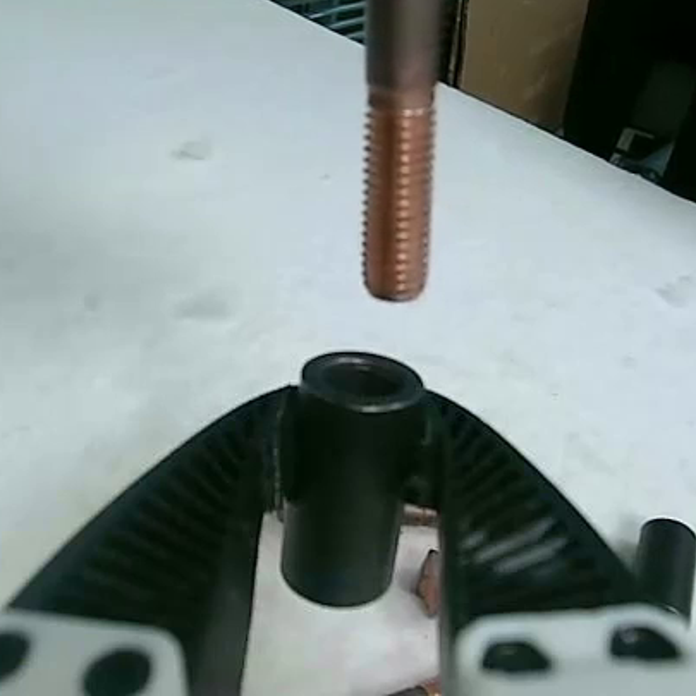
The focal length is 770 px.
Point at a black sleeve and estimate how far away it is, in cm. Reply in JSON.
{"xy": [351, 476], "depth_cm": 12.2}
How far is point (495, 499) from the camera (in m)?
0.105
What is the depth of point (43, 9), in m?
0.479
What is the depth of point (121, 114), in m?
0.396
